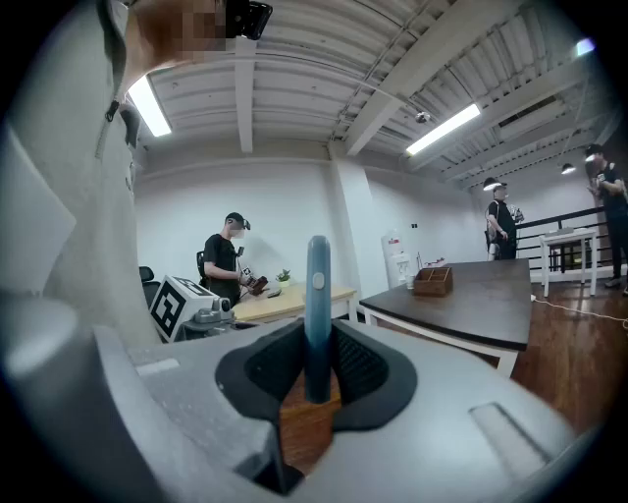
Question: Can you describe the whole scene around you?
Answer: The room has white walls, a beamed white ceiling with bright strip lights, and a wooden floor. A dark-topped table with a brown box on it stands near a lighter table, where a person in a black shirt and cap is standing. More people stand on the right near a dark railing and a small white table.

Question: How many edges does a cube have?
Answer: Twelve edges

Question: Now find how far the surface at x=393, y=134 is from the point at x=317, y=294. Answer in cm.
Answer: About 318 centimeters

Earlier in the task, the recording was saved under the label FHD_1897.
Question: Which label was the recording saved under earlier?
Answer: The recording was saved under the label FHD_1897.

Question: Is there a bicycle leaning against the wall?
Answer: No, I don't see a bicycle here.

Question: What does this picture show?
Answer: A gripper holds a slim blue object upright in a white-walled room with tables and several people in the background.

